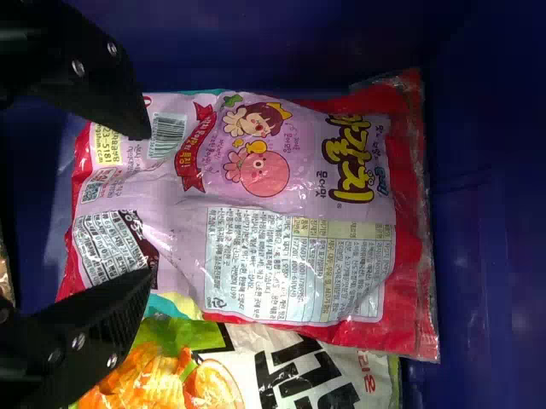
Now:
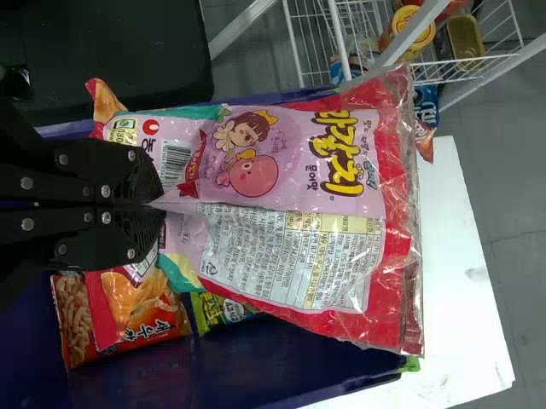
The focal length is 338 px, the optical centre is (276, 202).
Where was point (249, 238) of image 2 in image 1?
moved
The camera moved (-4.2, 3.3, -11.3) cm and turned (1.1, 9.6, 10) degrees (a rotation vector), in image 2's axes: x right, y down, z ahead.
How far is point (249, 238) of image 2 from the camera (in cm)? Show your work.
In image 1: it moved, so can't triangulate
Depth ≈ 16.4 cm
